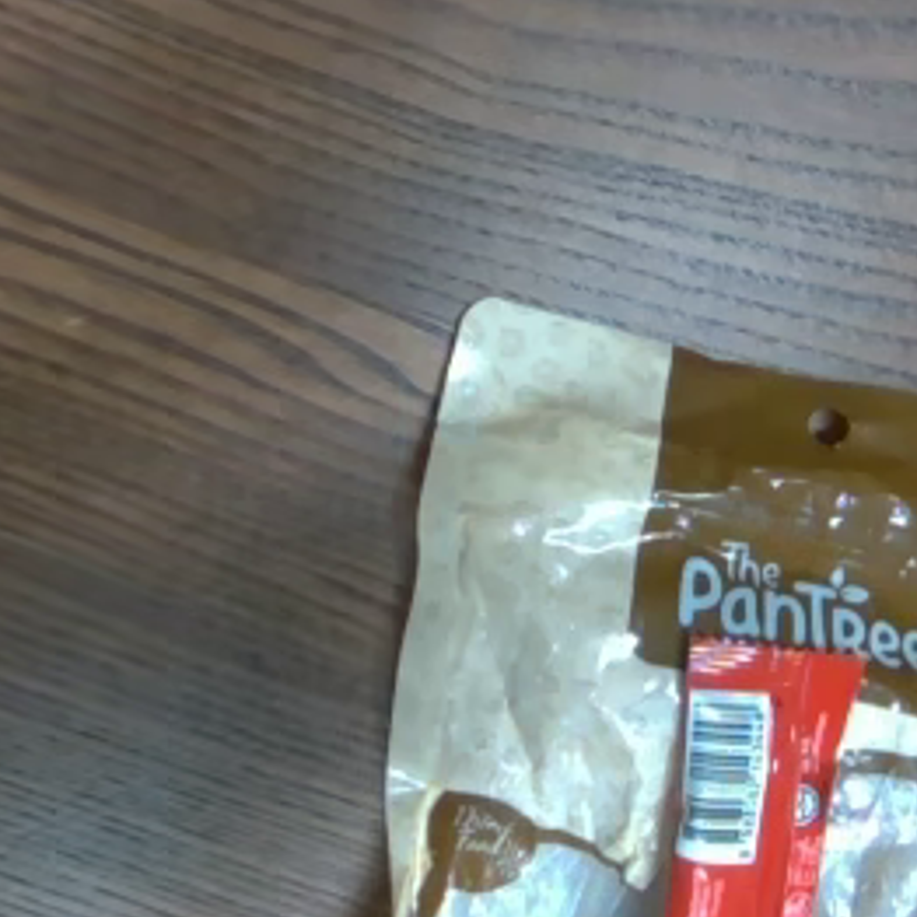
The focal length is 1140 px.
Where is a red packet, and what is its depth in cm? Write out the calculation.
Pixel: (768, 691)
Edge pixels: (673, 862), (815, 877)
Size in pixels = √((815 - 673)² + (877 - 862)²) = 143 px
Real size ≈ 2.8 cm
Depth = focal length · real size / size in pixels = 1140 · 2.8 / 143 = 22.3 cm
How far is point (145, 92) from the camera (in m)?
0.23
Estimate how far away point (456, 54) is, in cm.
22.6
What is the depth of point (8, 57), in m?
0.22
